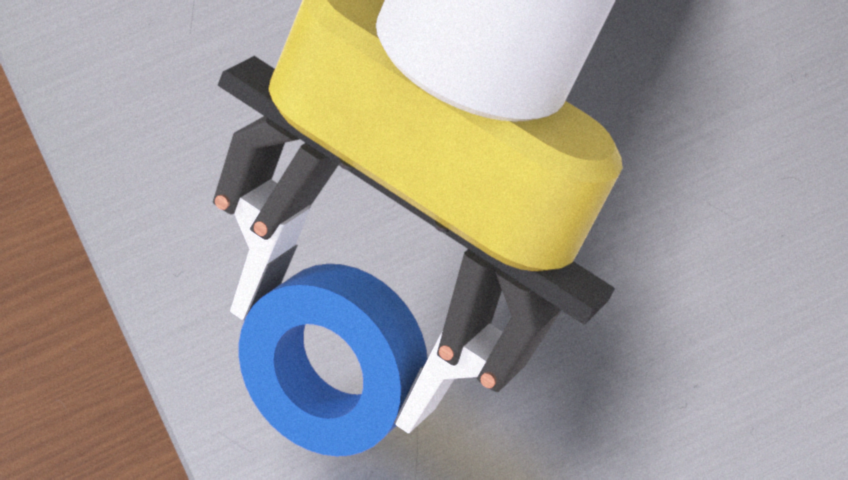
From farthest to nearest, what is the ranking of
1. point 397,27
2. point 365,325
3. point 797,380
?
point 797,380, point 365,325, point 397,27

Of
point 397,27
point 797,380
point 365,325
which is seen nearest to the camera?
point 397,27

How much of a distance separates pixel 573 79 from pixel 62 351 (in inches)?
44.03

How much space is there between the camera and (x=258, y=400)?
62.0cm

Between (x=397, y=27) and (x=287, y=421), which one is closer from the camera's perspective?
(x=397, y=27)

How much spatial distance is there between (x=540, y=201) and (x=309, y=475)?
9.76 inches

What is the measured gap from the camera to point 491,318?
0.59 metres

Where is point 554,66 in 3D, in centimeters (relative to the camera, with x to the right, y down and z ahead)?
(3.5, -4.7, 52.8)

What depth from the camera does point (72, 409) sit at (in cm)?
158.2

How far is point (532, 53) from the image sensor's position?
0.52 meters

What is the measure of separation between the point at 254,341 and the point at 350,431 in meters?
0.04

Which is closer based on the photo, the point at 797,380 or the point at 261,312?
the point at 261,312

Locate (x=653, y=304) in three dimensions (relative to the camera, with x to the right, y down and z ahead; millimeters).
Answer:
(91, 26, 773)

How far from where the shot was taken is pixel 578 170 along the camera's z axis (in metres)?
0.54

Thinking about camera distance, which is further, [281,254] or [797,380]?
[797,380]

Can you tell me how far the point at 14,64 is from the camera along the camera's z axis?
81.4 cm

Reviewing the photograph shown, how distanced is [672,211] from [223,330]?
187 millimetres

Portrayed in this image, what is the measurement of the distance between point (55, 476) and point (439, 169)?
3.539 feet

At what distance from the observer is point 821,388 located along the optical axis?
76.0cm

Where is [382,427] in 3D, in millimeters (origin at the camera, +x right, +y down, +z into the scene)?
(-13, 58, 601)

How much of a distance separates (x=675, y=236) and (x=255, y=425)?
0.604ft

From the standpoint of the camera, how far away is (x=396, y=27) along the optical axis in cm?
53.3

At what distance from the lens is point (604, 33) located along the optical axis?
0.81m
